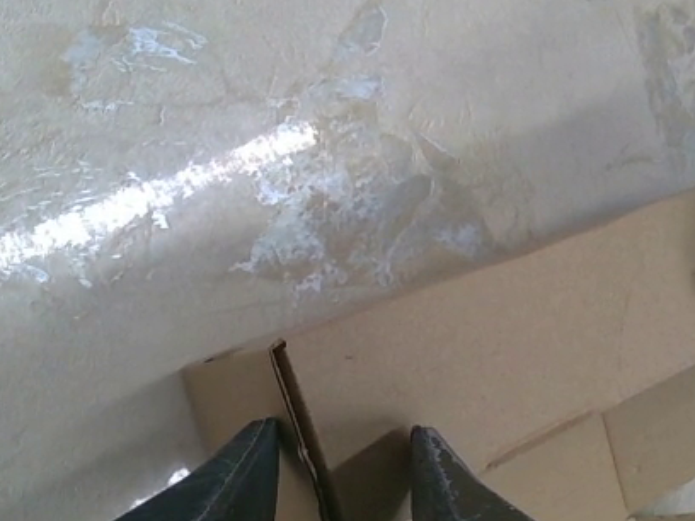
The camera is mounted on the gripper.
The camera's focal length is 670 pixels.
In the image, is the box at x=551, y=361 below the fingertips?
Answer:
No
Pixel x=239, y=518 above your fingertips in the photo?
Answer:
No
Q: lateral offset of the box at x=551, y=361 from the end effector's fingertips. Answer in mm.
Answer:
Right: 53 millimeters
